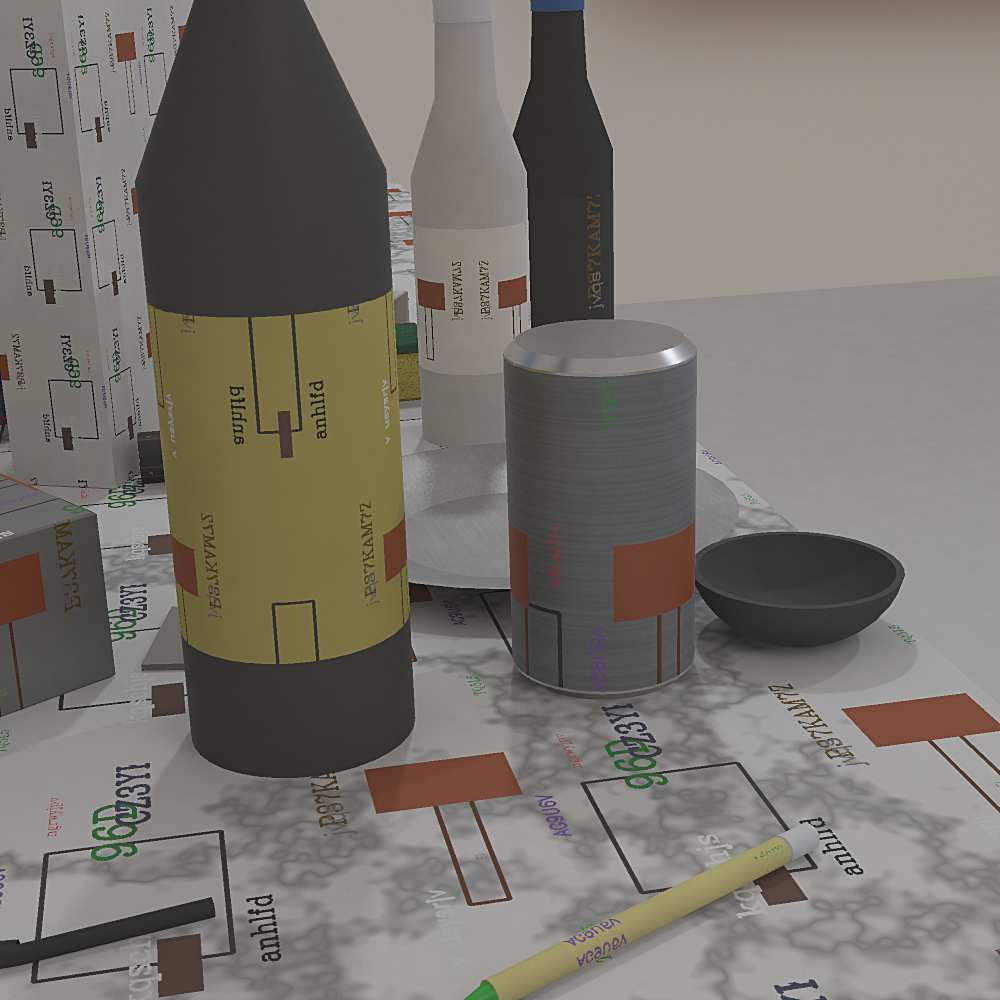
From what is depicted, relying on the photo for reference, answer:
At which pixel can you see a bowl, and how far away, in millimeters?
(797, 582), 643 millimeters

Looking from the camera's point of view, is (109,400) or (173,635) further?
(109,400)

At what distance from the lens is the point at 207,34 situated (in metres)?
0.467

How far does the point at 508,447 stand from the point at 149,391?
1.097 feet

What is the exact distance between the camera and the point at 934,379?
4.438 m

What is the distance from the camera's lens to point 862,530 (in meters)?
3.338

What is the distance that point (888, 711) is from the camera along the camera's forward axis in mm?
552

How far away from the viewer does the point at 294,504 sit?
1.613 feet

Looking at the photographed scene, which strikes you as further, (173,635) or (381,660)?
(173,635)

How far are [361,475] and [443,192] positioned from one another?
345 mm

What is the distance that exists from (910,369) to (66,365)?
13.138ft

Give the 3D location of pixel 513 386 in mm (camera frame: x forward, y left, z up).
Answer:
(546, -5, 38)

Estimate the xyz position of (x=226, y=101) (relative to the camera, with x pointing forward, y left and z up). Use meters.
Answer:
(0.463, 0.078, 0.113)

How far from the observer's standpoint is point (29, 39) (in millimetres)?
741

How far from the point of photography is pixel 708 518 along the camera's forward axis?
700 millimetres

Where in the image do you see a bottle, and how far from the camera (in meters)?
(565, 174), 0.903 meters

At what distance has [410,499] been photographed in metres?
0.756

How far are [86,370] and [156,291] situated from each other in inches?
12.53
